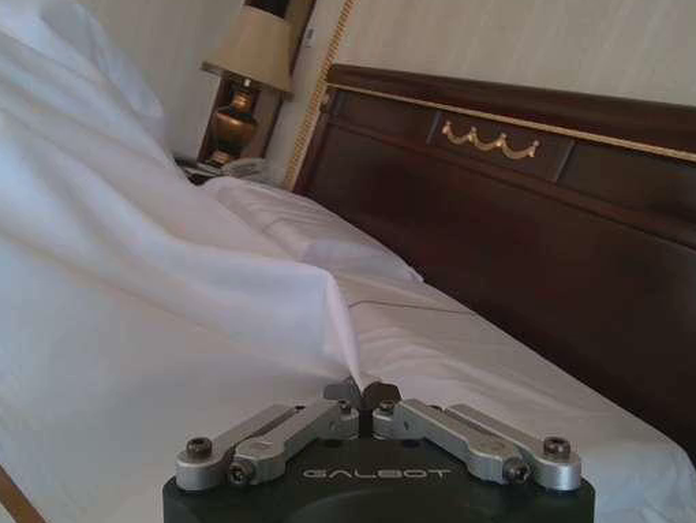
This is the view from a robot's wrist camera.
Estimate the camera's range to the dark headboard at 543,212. 118.1 cm
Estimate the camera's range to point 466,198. 138.9 cm
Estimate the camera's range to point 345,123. 197.4 cm
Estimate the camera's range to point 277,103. 265.5 cm
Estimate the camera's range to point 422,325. 90.9 cm
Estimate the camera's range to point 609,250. 103.7 cm
